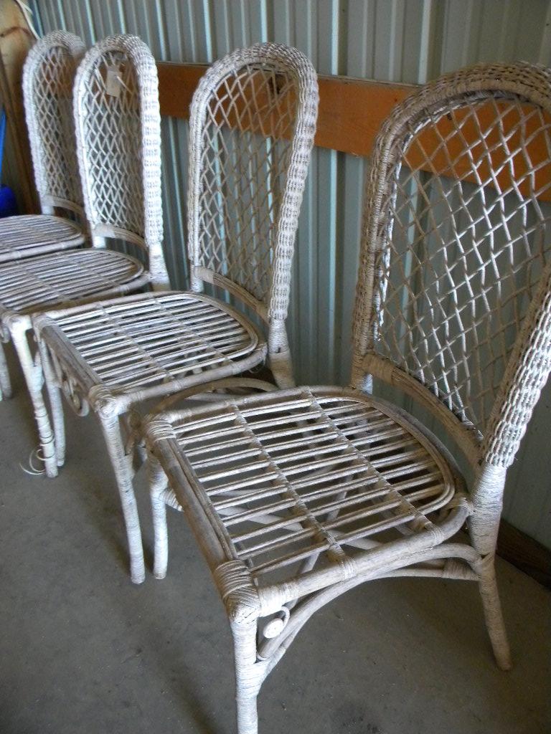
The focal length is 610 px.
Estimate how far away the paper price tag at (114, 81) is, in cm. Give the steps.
Edge pixels: (116, 66), (112, 96)
Real size ≈ 8.7 cm
Size in the image = sqrt((116 - 112)^2 + (96 - 66)^2) = 30 px
Distance = focal length * real size / size in the image = 610 * 8.7 / 30 = 176.9 cm
